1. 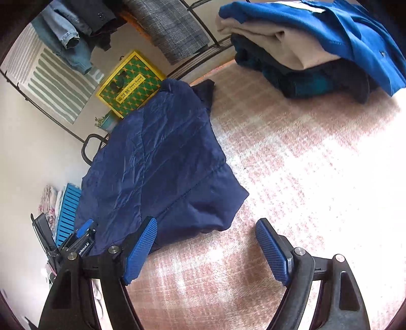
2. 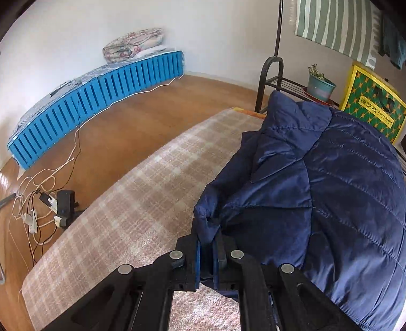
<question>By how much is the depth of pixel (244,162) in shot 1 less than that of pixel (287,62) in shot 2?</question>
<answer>739 mm.</answer>
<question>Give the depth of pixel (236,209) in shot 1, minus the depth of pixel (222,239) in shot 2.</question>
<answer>55 mm.</answer>
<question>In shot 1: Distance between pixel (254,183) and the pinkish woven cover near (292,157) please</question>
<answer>Around 46 mm.</answer>
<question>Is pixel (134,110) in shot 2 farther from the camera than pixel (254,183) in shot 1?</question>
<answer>Yes.</answer>
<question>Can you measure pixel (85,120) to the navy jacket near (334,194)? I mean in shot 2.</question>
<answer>Around 1519 mm.</answer>
